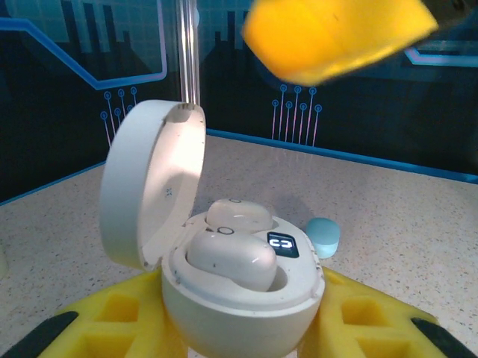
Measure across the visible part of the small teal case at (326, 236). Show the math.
True size ~ 5.0 cm
Edge pixels: (316, 218), (335, 252)
Size in the image = sqrt((335 - 316)**2 + (252 - 218)**2) = 39 px
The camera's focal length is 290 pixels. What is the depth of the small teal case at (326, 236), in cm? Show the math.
Depth = focal length * true size / size in the image = 290 * 5.0 / 39 = 37.2 cm
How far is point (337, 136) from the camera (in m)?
0.70
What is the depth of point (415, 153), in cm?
63.3
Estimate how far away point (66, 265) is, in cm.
33.1
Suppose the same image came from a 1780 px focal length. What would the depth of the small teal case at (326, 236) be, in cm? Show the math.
Depth = focal length * true size / size in the image = 1780 * 5.0 / 39 = 228.2 cm
